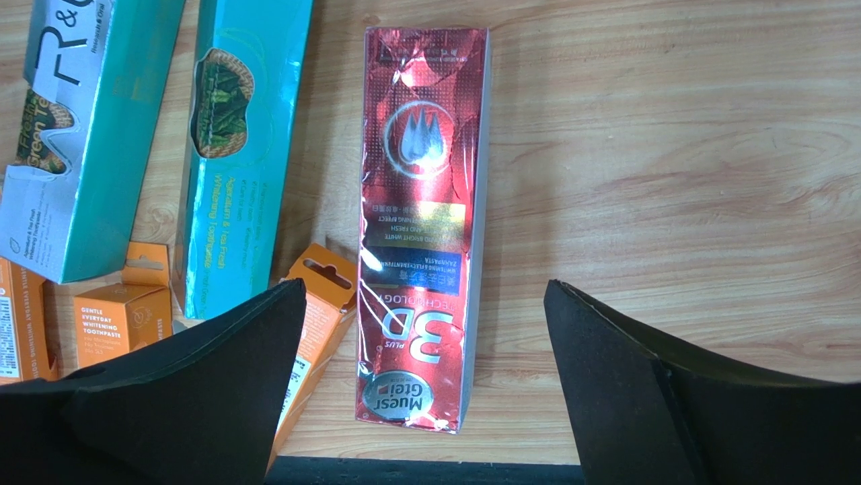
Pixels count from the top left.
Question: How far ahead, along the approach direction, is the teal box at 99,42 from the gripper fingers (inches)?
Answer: 5.1 inches

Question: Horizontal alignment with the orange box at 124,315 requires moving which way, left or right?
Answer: Left

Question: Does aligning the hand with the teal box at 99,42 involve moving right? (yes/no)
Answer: No

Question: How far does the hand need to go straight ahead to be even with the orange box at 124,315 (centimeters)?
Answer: 4.3 centimeters

